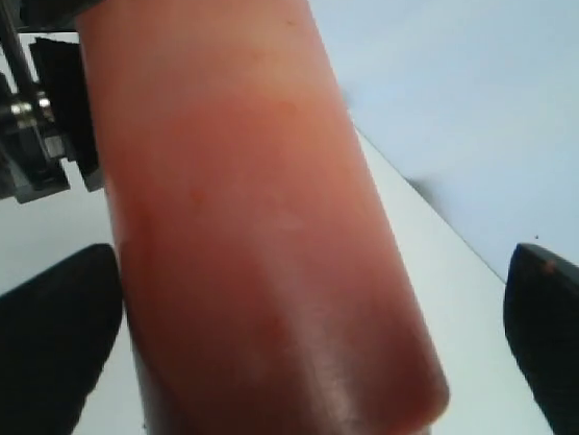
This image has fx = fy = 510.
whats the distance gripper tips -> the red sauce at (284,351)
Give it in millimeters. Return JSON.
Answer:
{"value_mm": 31}
